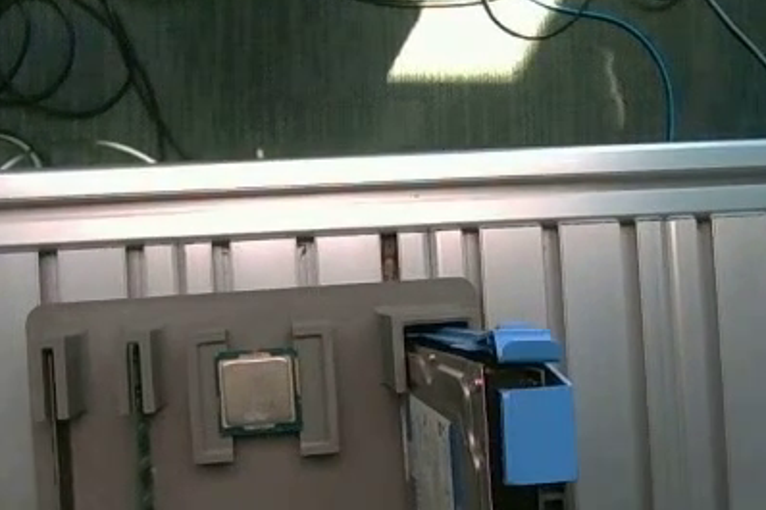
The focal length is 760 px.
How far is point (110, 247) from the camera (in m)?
0.356
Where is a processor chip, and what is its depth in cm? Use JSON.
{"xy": [260, 403], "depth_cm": 33.9}
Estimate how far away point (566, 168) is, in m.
0.374
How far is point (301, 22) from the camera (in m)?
1.212
